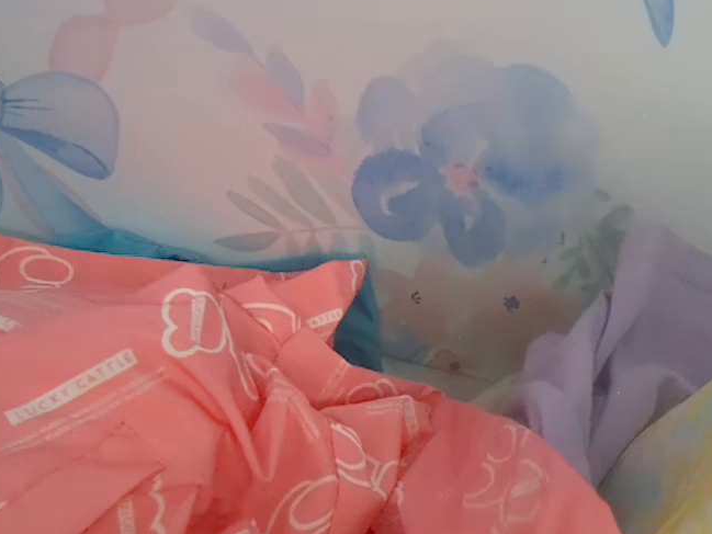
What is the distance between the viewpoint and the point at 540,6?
0.399 meters

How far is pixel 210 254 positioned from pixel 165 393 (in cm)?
23.8

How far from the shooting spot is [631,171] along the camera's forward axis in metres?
0.443

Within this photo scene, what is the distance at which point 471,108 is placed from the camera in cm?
43.7

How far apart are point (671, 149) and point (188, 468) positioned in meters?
0.322

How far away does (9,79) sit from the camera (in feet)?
1.554

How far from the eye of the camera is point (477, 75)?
1.396 ft

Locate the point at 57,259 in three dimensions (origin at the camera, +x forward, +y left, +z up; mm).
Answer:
(435, 150, -1)

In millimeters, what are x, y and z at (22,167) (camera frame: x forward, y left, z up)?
(507, 190, 50)

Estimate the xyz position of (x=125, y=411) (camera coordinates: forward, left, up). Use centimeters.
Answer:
(28.4, 7.9, -5.1)

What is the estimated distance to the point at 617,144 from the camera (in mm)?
435

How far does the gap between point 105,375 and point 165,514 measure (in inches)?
2.03

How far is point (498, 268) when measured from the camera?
0.500 metres

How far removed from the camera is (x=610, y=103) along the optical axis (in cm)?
42.2

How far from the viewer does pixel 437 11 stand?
16.13 inches
